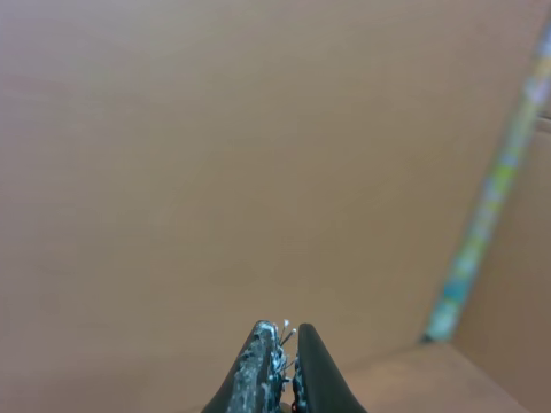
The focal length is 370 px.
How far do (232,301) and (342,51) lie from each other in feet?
1.034

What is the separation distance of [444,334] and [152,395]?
536 millimetres

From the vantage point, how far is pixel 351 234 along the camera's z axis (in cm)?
51.2

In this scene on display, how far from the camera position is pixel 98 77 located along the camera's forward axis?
30.7cm

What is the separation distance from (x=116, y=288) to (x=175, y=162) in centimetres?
14.3

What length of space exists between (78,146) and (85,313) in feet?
0.557

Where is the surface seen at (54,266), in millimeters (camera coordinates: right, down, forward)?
(-201, 55, 349)

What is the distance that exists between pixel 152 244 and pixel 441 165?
1.370 feet

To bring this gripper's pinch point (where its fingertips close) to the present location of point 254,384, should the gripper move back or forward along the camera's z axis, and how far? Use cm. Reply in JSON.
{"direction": "back", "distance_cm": 3.2}

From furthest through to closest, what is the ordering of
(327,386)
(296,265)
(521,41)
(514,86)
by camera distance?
1. (514,86)
2. (521,41)
3. (296,265)
4. (327,386)

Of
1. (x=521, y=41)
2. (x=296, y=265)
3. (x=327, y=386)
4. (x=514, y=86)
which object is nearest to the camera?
(x=327, y=386)

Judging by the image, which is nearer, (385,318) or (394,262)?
(394,262)

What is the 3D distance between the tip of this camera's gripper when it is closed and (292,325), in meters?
0.449

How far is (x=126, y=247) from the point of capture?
1.224ft

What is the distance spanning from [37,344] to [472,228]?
657mm

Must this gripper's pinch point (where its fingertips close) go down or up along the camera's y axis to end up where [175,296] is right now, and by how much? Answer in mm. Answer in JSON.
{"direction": "down", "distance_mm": 66}

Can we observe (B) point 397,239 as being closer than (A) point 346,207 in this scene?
No

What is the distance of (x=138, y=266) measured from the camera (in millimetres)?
386

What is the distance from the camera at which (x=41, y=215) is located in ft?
1.078

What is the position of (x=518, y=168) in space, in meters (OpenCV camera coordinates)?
(0.399, -0.063, 0.587)

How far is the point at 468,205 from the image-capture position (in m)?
0.620

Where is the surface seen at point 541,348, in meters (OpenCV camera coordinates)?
(0.423, 0.226, 0.567)

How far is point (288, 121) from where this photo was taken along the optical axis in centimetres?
39.9

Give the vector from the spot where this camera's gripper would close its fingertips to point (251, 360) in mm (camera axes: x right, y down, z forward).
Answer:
(-9, -4, -22)

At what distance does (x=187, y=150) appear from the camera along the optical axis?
1.193 feet

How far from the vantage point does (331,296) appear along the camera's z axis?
1.773 feet

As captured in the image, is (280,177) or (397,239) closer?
(280,177)
